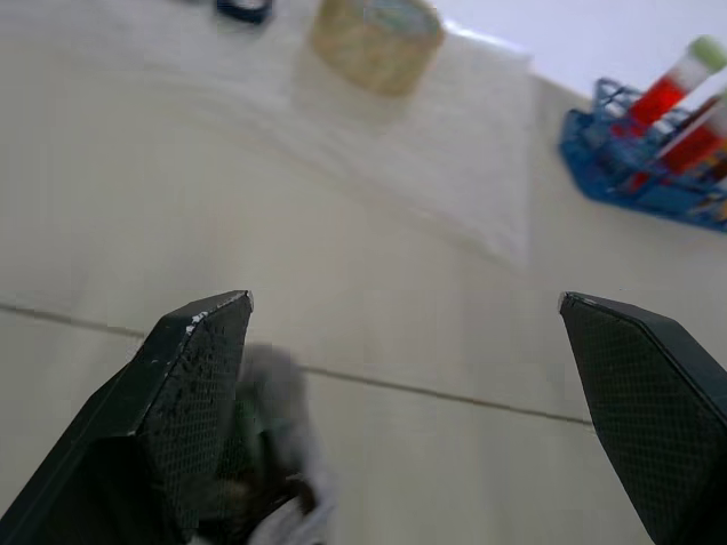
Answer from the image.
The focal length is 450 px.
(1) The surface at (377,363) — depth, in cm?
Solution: Close to 22.7 cm.
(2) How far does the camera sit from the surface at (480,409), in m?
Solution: Somewhere near 0.233 m.
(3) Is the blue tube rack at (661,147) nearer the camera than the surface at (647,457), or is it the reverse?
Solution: That would be the surface at (647,457).
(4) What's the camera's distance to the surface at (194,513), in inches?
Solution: That's 2.8 in.
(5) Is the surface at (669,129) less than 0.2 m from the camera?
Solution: No.
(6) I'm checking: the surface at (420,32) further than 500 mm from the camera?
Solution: No.
